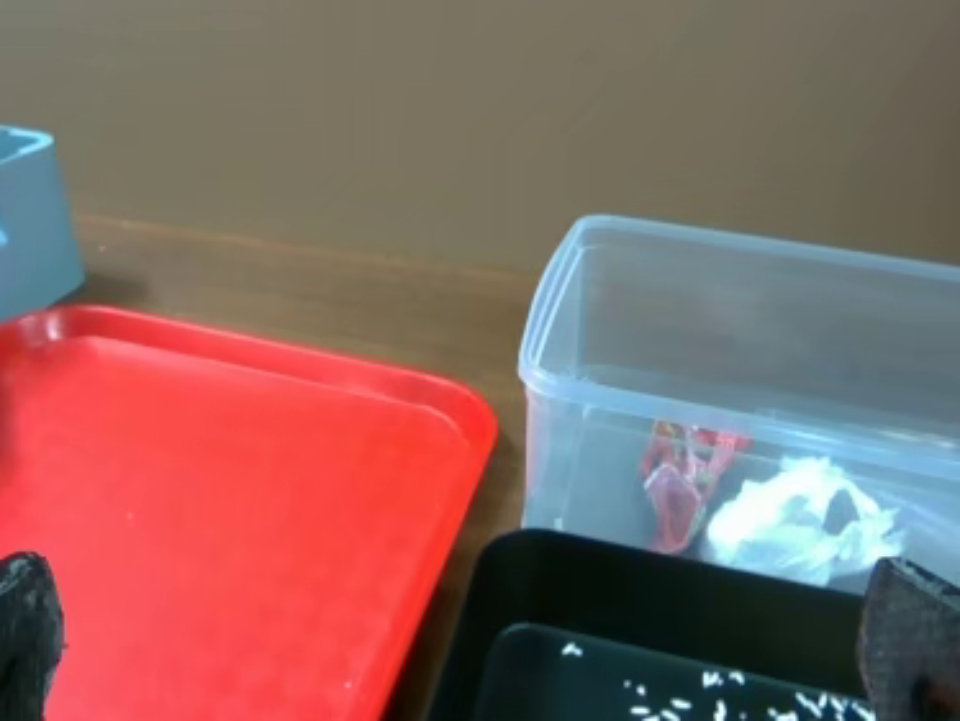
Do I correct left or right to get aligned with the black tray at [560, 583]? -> From the hand's current position, the black tray at [560, 583] is to the right.
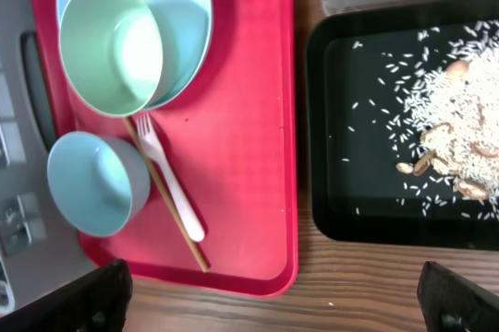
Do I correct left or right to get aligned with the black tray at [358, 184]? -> From the hand's current position, the black tray at [358, 184] is to the right.
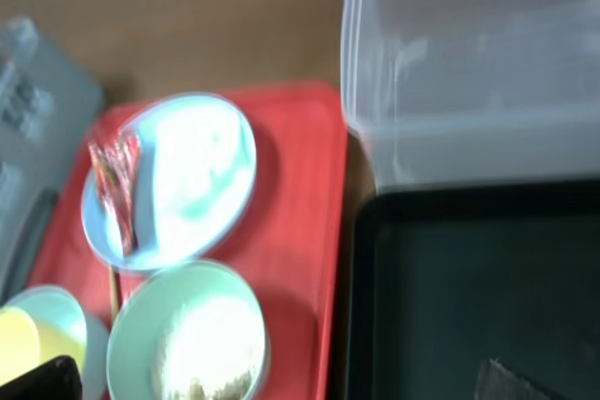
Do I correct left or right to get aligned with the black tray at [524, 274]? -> From the hand's current position, the black tray at [524, 274] is to the right.
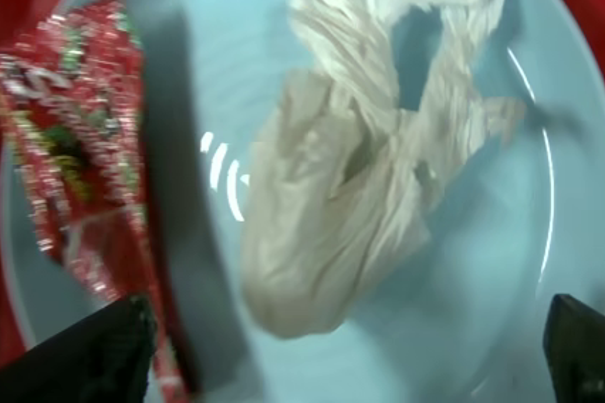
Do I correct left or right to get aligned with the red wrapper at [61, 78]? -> From the hand's current position, the red wrapper at [61, 78] is to the left.
